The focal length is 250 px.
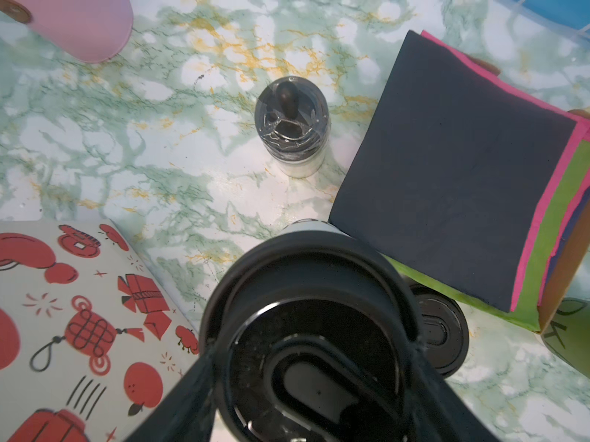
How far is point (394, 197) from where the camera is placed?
0.24 meters

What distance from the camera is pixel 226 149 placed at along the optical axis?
1.049 ft

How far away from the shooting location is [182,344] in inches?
11.23

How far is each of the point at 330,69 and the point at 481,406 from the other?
1.422 feet

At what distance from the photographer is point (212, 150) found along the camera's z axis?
32.1cm

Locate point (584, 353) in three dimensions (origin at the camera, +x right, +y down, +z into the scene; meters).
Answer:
(0.275, 0.119, 0.223)

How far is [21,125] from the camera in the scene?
34.3 cm

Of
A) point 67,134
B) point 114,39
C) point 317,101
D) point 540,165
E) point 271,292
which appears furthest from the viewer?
point 67,134

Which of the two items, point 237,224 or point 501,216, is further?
point 237,224

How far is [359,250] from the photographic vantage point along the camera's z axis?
87mm

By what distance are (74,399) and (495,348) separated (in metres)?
0.41

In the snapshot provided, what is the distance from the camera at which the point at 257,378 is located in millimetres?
86

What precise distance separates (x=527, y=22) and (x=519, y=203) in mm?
228

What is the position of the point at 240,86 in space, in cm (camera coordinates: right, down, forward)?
(-6.8, -16.3, 31.7)

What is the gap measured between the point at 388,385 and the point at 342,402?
0.054 feet

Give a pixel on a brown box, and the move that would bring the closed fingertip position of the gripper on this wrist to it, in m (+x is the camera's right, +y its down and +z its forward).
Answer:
(583,229), offset (0.295, -0.039, 0.144)

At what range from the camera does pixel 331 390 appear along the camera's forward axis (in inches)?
3.26

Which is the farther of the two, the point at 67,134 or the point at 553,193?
the point at 67,134
